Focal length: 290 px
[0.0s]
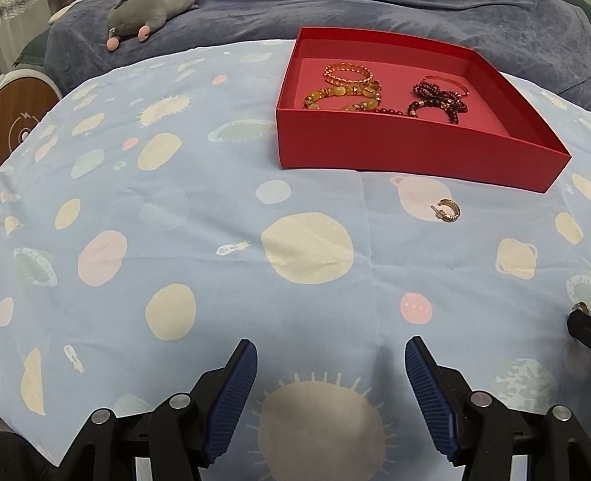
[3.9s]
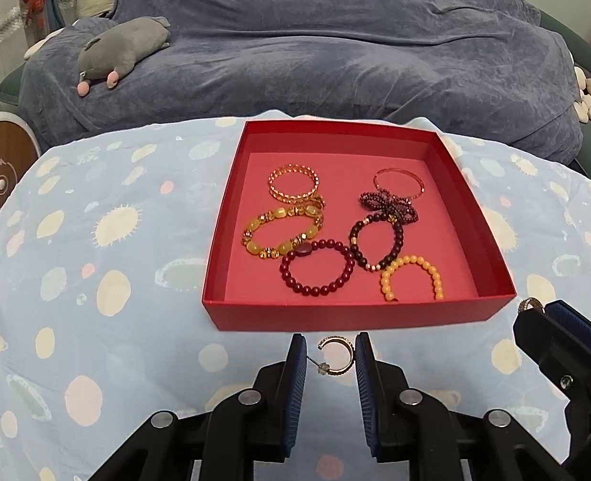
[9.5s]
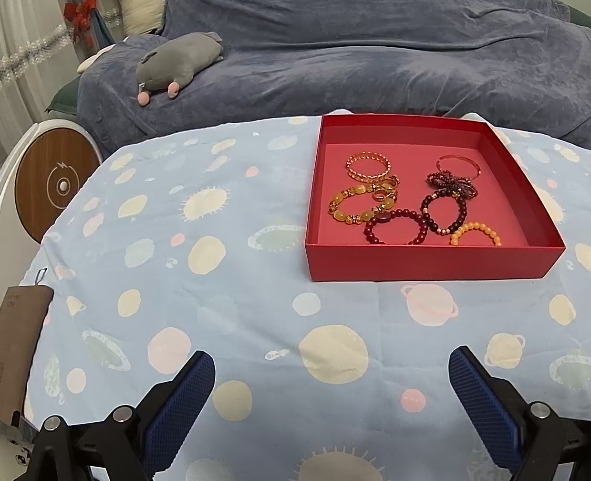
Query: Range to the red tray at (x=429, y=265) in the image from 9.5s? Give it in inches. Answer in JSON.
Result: {"estimate_in": 9}
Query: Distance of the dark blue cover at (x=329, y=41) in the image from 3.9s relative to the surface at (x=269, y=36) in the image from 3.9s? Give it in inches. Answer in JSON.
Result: {"estimate_in": 10}
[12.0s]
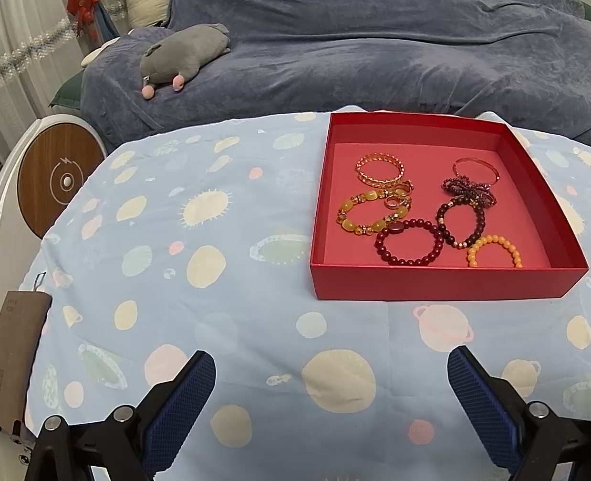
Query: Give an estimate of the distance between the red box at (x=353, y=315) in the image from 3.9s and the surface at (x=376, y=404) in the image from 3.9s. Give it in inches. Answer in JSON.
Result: {"estimate_in": 5}
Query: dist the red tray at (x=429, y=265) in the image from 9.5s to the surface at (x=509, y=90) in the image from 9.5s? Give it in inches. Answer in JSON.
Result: {"estimate_in": 36}
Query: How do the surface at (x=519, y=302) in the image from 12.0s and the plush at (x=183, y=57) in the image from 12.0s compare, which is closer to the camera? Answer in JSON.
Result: {"estimate": "surface at (x=519, y=302) in the image from 12.0s"}
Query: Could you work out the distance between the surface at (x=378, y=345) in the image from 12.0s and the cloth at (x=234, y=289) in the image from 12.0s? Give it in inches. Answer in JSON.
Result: {"estimate_in": 5}
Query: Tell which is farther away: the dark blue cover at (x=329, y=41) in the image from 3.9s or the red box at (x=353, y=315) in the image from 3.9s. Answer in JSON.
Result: {"estimate": "dark blue cover"}
